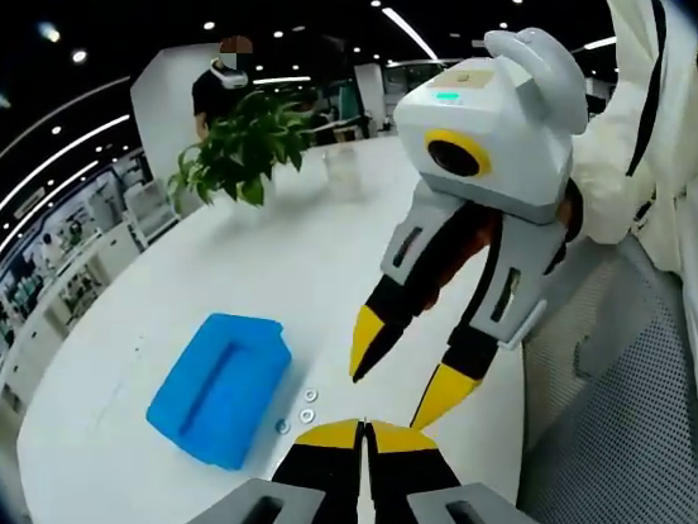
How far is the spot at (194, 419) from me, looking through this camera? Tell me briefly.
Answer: Its depth is about 237mm.
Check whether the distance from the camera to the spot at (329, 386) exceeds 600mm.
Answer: no
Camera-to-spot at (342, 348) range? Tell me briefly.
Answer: Estimated at 297mm.
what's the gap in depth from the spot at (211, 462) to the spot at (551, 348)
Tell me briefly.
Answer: Depth difference is 52mm.
